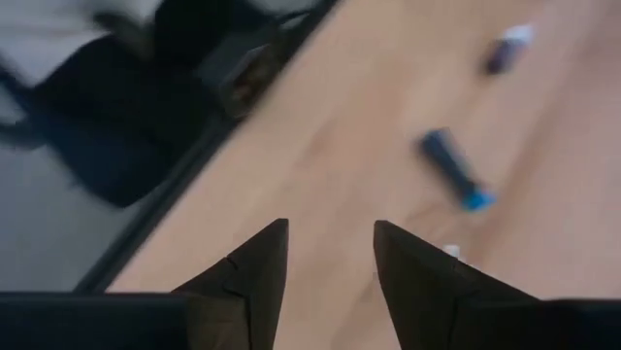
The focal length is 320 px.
Q1. How far forward, along the gripper's axis, is the blue bottle at column 454, row 174 from the tips of the jaws? Answer in meters.
A1. Approx. 0.118 m.

Q2. is the blue bottle at column 454, row 174 on the gripper's right side
A2. Yes.

